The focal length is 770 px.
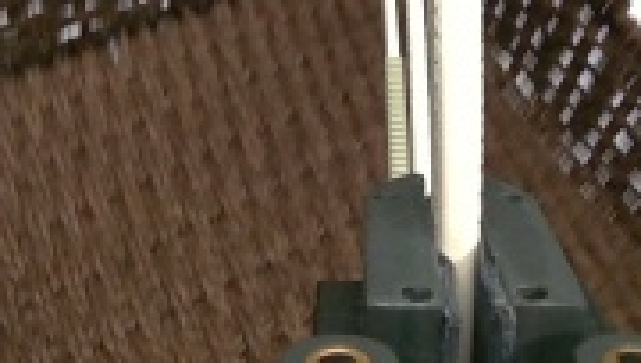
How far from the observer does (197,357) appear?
251 millimetres

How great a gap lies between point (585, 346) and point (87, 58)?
0.287 m

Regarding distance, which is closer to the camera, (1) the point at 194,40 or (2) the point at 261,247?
(2) the point at 261,247

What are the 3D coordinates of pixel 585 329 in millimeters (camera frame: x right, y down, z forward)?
(27, 15, 76)

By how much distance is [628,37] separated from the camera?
0.792 feet

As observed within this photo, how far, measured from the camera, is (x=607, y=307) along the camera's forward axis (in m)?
0.255

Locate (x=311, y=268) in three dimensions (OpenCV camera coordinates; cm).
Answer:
(-0.3, 3.0, 26.7)

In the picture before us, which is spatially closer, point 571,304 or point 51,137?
point 571,304

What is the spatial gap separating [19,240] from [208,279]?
0.069 meters

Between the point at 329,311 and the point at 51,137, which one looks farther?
the point at 51,137

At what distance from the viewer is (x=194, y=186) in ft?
0.945

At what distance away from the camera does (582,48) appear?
264mm

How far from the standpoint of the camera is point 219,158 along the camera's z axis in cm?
29.5

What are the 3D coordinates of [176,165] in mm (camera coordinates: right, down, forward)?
(-54, -6, 293)

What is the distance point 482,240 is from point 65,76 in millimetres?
263

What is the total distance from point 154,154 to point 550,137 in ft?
0.499

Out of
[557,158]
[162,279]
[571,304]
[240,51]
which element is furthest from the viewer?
[240,51]

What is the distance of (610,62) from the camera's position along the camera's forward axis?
0.252m

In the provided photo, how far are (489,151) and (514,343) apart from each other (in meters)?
0.227

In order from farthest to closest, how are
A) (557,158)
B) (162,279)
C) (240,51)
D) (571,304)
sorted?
(240,51) → (557,158) → (162,279) → (571,304)

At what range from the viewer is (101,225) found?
280 millimetres

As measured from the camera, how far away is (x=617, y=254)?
0.268 meters

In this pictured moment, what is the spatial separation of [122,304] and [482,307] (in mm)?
199
